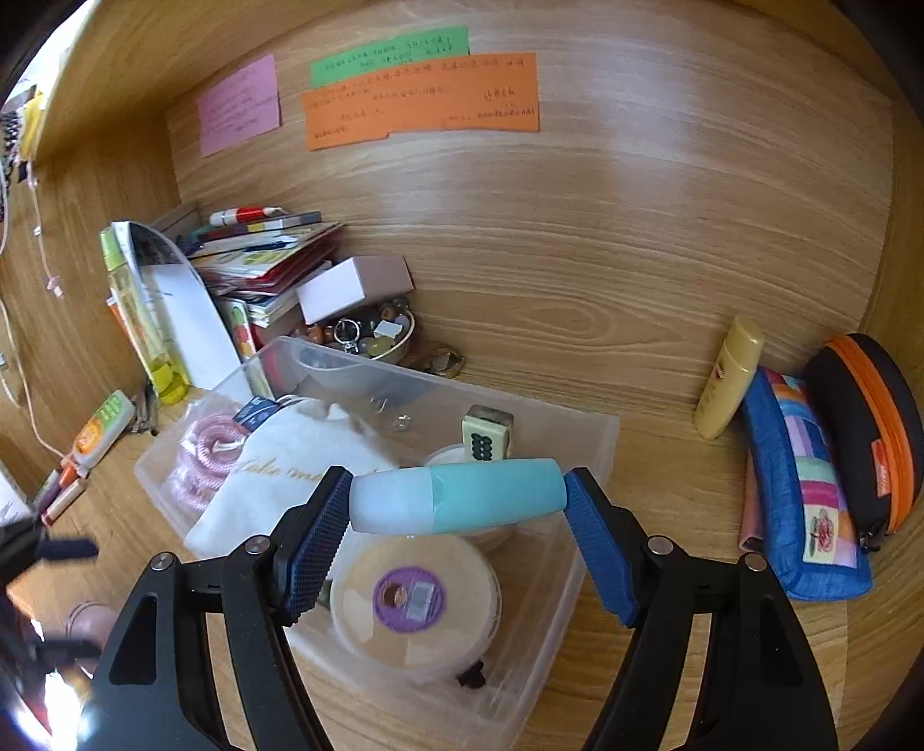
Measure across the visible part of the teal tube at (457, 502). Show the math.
True span ≈ 2.3 cm
Endpoints: (454, 463), (461, 534)
Span in the image = √((461 - 454)² + (534 - 463)²) = 71 px
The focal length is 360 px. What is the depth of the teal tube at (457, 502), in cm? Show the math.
Distance from the camera = focal length × true span / span in the image = 360 × 2.3 / 71 = 11.7 cm
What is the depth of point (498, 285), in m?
0.284
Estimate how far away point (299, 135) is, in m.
0.244
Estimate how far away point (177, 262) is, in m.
0.210
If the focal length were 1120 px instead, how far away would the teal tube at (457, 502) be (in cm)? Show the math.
Distance from the camera = focal length × true span / span in the image = 1120 × 2.3 / 71 = 36.3 cm
